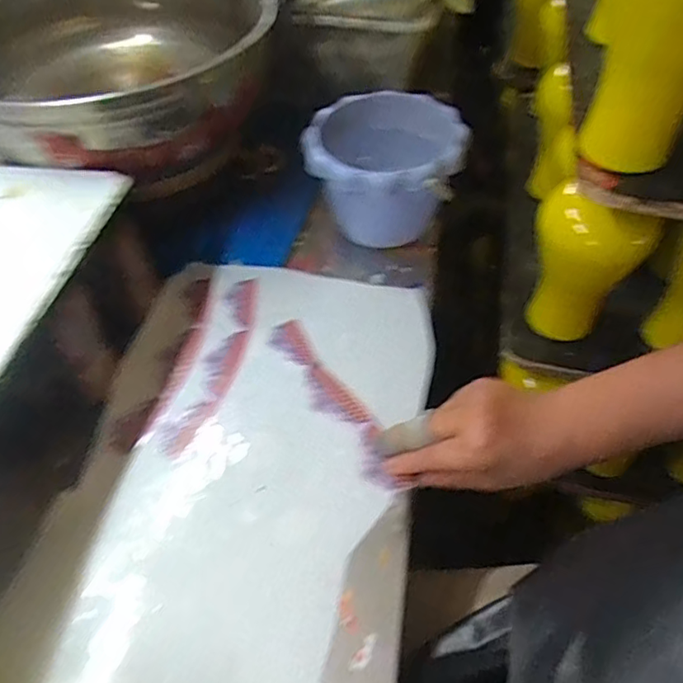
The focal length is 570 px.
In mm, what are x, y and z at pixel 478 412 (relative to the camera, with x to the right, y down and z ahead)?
(98, 51, 410)

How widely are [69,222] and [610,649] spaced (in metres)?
0.452

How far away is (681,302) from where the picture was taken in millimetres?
553

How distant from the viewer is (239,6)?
24.85 inches

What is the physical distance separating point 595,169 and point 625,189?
29 mm

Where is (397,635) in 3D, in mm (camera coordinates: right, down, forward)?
(37, 196, 383)

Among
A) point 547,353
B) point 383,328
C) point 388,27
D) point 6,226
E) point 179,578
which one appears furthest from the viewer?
point 388,27

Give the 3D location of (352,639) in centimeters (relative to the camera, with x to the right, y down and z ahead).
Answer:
(0.7, 20.0, 38.5)

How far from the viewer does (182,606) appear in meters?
0.403

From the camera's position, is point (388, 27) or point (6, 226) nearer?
point (6, 226)

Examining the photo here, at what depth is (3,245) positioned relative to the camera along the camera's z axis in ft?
1.484

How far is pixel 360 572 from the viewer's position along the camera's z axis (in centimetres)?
41.4

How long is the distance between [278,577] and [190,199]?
0.480 m

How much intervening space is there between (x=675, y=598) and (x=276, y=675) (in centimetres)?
25.3

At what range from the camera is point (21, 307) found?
15.95 inches

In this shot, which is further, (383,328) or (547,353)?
(547,353)

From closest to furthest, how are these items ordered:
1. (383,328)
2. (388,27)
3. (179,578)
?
(179,578) → (383,328) → (388,27)

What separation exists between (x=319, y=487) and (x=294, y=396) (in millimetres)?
90

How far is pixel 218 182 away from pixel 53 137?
0.836 ft

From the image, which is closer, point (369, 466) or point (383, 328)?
point (369, 466)

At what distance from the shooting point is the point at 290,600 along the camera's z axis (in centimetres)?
40.4

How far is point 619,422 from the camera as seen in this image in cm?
40.9

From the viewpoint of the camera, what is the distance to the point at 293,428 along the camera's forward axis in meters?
0.487
